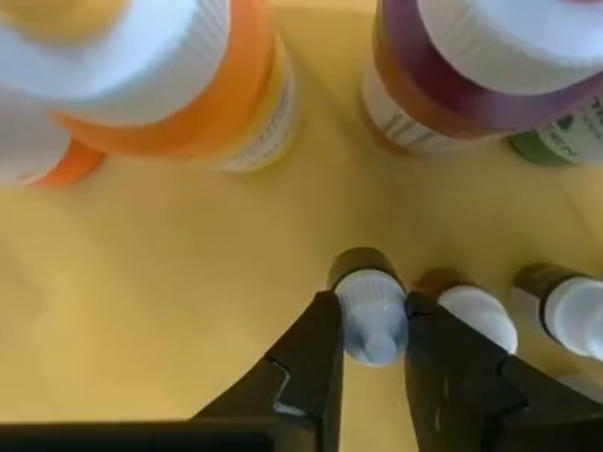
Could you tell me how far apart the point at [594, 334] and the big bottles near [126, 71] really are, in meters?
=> 0.103 meters
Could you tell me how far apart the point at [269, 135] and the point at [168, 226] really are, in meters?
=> 0.064 meters
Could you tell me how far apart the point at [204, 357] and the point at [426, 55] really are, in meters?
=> 0.117 meters
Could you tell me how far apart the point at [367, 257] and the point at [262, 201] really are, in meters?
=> 0.039 meters
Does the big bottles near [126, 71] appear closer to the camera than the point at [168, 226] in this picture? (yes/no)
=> Yes
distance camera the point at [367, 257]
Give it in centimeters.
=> 12.4 centimeters
